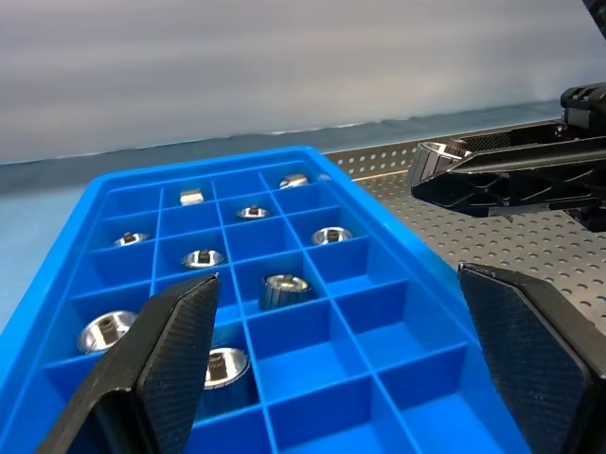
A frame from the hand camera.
[request] Need depth of the spot at pixel (x=313, y=392) from the camera. Answer in centimetres. Digits only.
[reply] 15.7
[request] Has the spot at pixel (x=533, y=316) got more than 11 cm of space between it and the camera?
[reply] No
[request] Nearer to camera: the spot at pixel (x=69, y=250), or the spot at pixel (x=181, y=404)?
[reply] spot at pixel (x=181, y=404)
